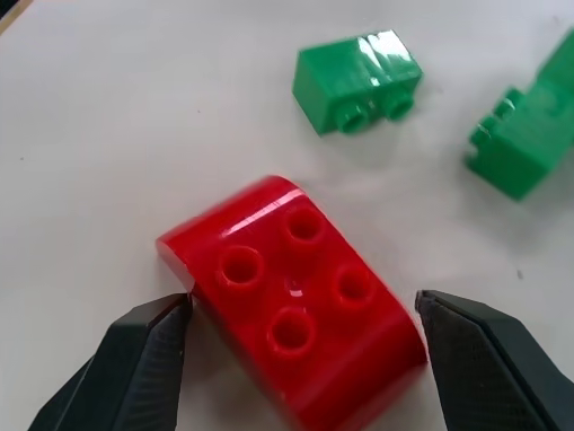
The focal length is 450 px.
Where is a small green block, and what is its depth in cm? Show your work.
Location: (524, 138)
Edges: (489, 180), (560, 89)
Size in the image = √((560 − 489)² + (180 − 89)²) = 115 px
Real size ≈ 3.3 cm
Depth = focal length × real size / size in the image = 450 × 3.3 / 115 = 12.9 cm
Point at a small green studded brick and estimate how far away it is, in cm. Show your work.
Location: (354, 81)
Edges: (297, 99), (420, 69)
Size in the image = √((420 − 297)² + (99 − 69)²) = 127 px
Real size ≈ 3.7 cm
Depth = focal length × real size / size in the image = 450 × 3.7 / 127 = 13.1 cm
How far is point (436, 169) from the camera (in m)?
0.139
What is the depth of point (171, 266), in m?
0.106
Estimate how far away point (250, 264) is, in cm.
9.2
